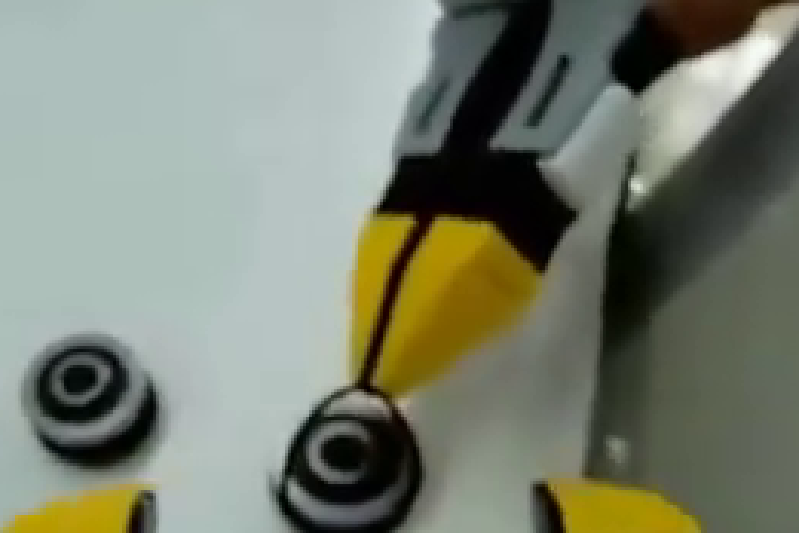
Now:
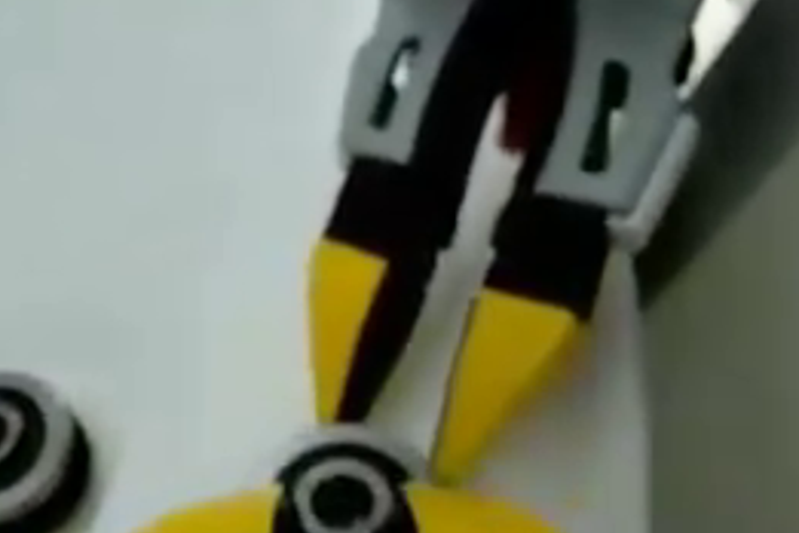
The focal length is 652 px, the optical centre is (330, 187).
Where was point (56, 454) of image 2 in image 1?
[134, 399]
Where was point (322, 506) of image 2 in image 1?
[329, 455]
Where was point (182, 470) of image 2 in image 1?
[227, 422]
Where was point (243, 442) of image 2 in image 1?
[276, 406]
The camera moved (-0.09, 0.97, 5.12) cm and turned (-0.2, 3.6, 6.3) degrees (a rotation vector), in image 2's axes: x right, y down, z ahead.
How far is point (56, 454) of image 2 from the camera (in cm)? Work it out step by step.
Match in image 1: (134, 399)
Lens distortion: too large to triangulate
Depth by eye ≈ 13.2 cm
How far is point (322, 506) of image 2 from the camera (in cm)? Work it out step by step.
Match in image 1: (329, 455)
Lens distortion: too large to triangulate
Depth by eye ≈ 12.5 cm
